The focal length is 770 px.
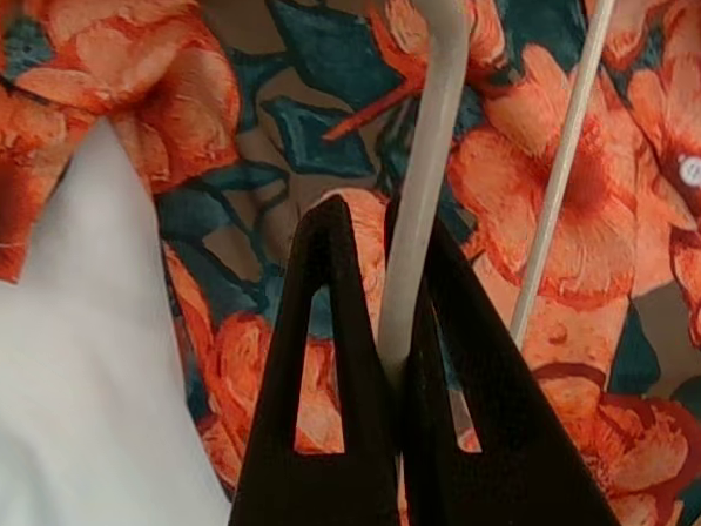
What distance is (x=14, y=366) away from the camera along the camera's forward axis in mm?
281

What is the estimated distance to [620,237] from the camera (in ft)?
1.034

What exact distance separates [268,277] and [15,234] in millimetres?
94

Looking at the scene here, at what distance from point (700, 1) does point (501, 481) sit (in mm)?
325

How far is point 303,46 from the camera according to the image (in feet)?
0.978

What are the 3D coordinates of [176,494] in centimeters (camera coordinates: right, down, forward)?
(-6.8, 9.0, 29.4)

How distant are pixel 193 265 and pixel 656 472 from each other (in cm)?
19.5

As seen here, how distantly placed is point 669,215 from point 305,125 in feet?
0.545

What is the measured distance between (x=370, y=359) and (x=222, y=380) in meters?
0.187

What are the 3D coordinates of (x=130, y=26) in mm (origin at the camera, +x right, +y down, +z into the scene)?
(-82, -88, 278)

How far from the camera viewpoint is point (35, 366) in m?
0.283

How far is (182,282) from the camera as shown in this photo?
0.279m

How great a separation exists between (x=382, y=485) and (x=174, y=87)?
234mm

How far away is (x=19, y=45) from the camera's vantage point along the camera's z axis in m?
0.271

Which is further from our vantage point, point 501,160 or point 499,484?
point 501,160

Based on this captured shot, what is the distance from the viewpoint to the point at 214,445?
10.73 inches

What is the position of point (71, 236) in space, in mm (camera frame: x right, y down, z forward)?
(-109, -10, 289)

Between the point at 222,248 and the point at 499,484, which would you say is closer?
the point at 499,484

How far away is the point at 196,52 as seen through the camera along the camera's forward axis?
28.4 cm

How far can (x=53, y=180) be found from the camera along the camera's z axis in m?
0.269
